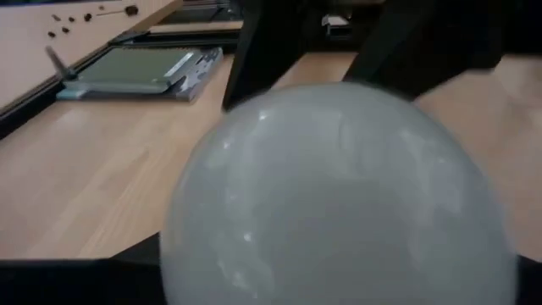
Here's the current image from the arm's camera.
Question: what's the side-to-side gap from the fingers to the white globe near (335,208)
I need it in centimetres.
Answer: 0.4 cm to the right

Question: i need the depth for the white globe near (335,208)
I need it in centimetres.
Answer: 6.0 cm

